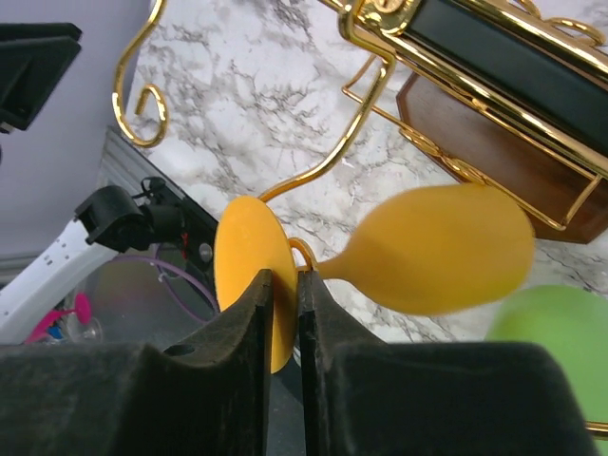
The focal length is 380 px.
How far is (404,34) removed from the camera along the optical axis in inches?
3.58

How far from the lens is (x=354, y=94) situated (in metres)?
0.415

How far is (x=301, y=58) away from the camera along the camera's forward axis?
17.97 inches

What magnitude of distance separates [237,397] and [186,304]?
0.607 m

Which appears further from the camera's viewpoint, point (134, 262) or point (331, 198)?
point (134, 262)

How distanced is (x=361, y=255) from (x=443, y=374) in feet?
0.506

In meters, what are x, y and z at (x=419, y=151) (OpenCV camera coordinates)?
(0.115, -0.079, 0.378)

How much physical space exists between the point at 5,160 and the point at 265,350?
0.767 meters

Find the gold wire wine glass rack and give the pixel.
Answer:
[470,142]

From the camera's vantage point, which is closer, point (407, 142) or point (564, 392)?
point (564, 392)

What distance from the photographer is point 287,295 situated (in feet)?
0.455

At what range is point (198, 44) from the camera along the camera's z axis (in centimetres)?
57.0

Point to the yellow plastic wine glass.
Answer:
(427, 249)

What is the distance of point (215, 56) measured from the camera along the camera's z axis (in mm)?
549

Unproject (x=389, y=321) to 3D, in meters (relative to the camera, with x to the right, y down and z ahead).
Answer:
(0.092, 0.101, 0.412)

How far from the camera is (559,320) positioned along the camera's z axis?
0.201 m

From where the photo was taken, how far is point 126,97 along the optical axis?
2.392ft

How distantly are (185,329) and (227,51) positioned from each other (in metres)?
0.447

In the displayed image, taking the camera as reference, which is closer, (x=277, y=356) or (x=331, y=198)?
(x=277, y=356)
